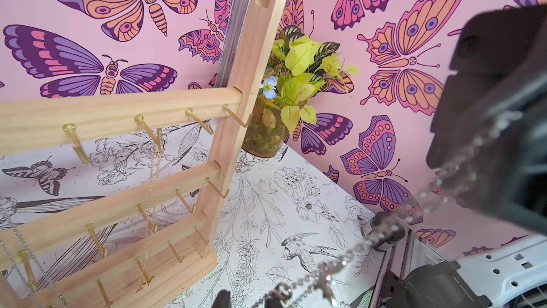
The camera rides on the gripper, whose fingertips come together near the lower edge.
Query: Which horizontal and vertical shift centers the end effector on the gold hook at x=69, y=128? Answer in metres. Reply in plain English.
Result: Lining the jaws up with the gold hook at x=69, y=128 requires a translation of 0.104 metres to the left and 0.054 metres up.
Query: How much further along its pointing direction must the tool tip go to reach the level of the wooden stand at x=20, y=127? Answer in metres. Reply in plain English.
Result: Ignoring sideways offset, the wooden stand is ahead of the fingertips along the gripper's pointing direction by 0.052 metres.
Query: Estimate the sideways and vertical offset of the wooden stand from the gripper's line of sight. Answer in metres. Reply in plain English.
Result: Aiming the tool tip at the wooden stand without moving forward requires 0.118 metres to the left and 0.058 metres up.
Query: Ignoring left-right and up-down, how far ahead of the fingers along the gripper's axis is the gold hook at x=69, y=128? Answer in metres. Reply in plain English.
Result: In the pointing direction, the distance still to close between the jaws and the gold hook at x=69, y=128 is 0.065 metres.
